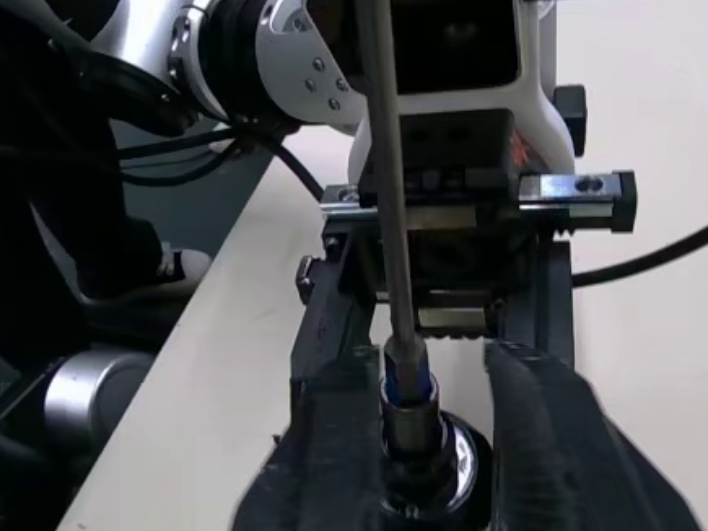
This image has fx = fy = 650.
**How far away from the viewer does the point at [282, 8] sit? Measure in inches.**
Depth: 10.7 in.

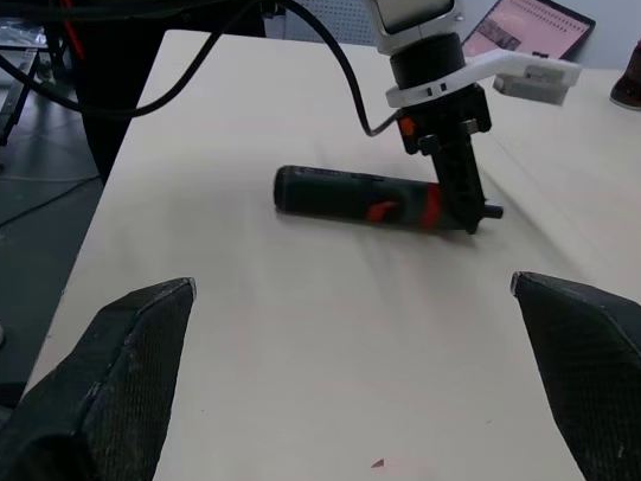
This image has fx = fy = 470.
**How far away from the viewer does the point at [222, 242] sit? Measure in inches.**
Depth: 12.7 in.

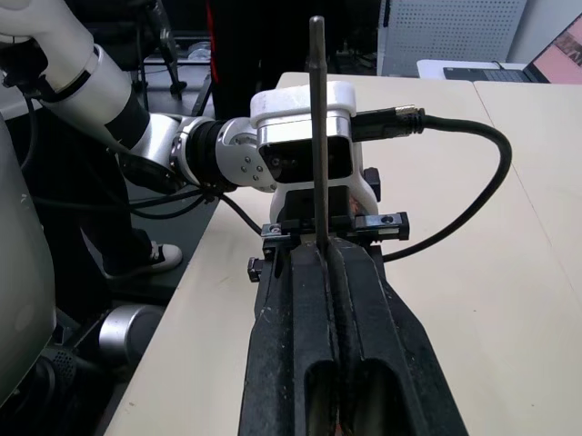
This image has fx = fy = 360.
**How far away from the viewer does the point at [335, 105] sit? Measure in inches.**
Depth: 6.1 in.

